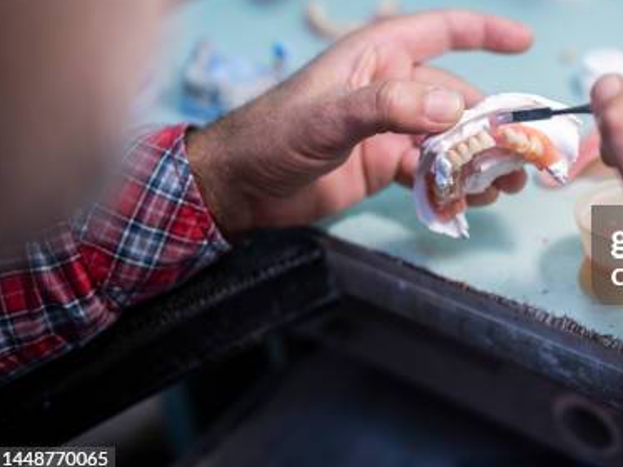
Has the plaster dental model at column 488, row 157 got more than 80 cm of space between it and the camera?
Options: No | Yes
No
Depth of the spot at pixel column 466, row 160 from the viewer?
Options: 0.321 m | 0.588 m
0.588 m
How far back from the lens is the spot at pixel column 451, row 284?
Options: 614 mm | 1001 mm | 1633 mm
614 mm
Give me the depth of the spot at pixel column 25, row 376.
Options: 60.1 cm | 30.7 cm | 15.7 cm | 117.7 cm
60.1 cm
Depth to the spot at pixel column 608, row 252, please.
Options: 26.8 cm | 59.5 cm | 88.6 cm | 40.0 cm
59.5 cm
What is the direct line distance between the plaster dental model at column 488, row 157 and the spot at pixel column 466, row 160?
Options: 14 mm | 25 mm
14 mm
